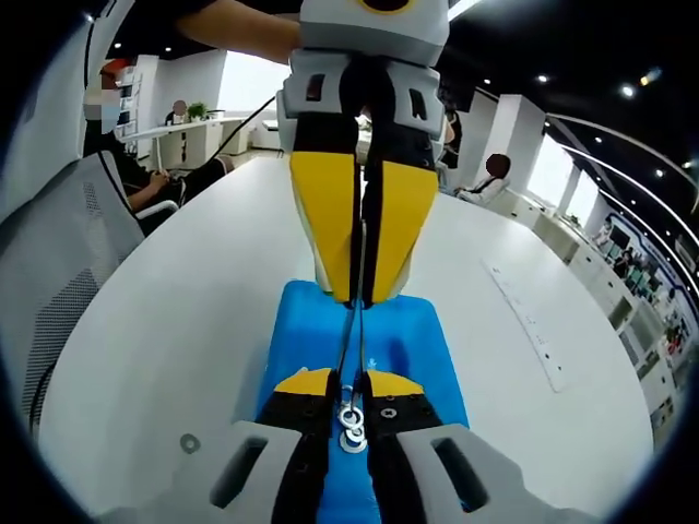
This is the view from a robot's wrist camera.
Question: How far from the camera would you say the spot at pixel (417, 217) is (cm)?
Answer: 7.3 cm or so.

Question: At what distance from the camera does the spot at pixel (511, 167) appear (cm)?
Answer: Depth: 307.8 cm.

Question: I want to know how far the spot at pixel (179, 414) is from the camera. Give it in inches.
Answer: It's about 4.1 in away.

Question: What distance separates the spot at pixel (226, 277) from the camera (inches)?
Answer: Its depth is about 9.0 in.

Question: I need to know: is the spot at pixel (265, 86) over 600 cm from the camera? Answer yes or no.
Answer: No.

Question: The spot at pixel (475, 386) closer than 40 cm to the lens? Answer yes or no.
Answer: Yes.

